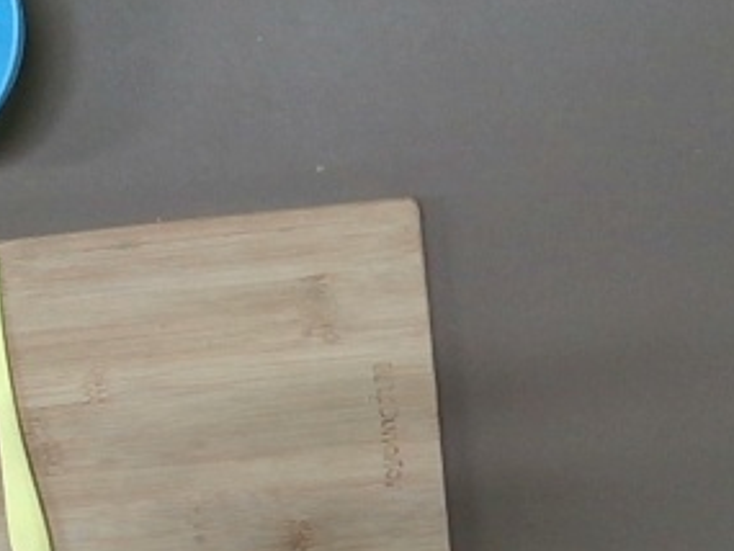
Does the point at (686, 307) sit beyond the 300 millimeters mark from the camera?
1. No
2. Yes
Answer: 2
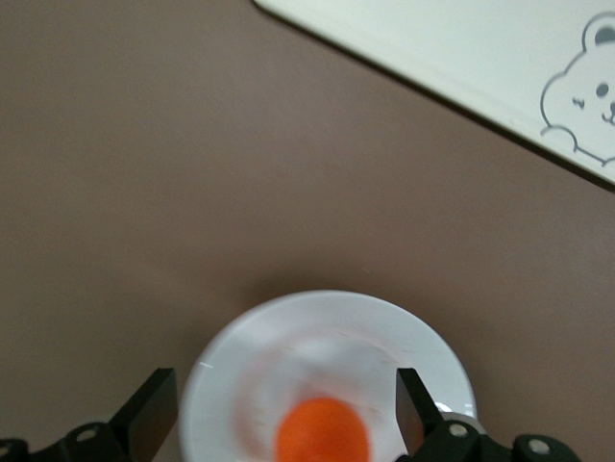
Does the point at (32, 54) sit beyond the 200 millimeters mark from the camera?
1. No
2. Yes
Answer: 2
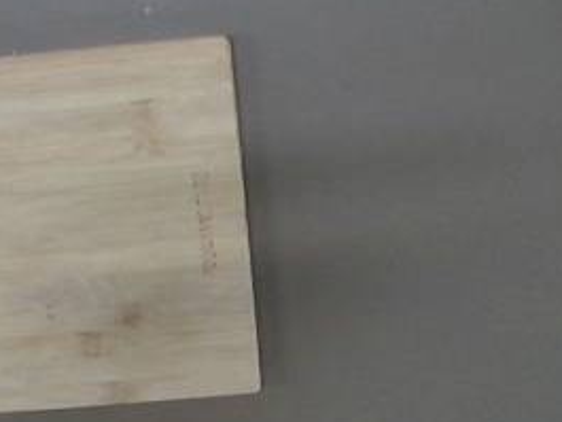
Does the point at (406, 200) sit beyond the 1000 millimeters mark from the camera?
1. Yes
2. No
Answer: 2
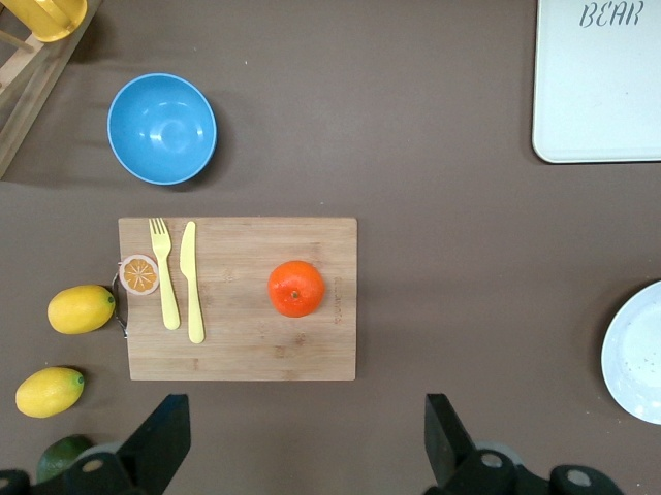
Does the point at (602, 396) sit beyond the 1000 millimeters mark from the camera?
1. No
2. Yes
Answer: 1
